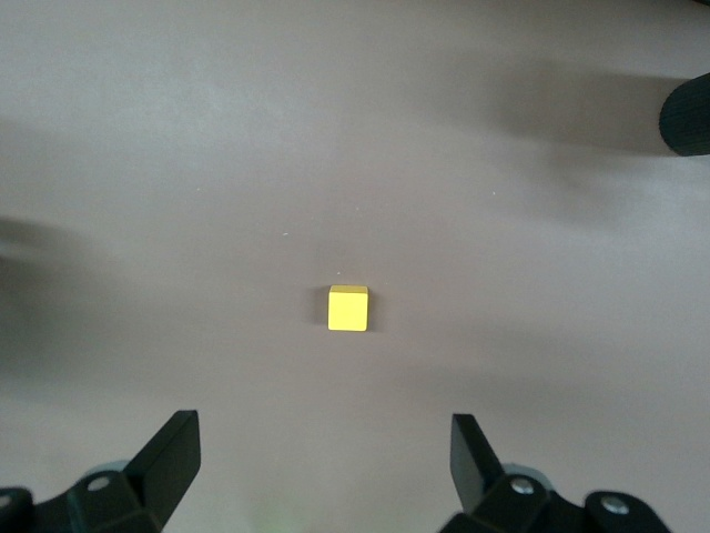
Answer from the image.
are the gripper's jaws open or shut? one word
open
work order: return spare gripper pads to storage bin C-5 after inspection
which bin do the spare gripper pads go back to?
bin C-5
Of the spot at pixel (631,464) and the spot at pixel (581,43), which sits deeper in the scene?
The spot at pixel (631,464).
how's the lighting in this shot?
it's soft and a bit dim, with blurry shadows on the surface.
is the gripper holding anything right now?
no, there's nothing between its fingers.
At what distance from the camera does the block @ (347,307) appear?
55cm.
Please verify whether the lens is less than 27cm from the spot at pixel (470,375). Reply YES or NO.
NO.
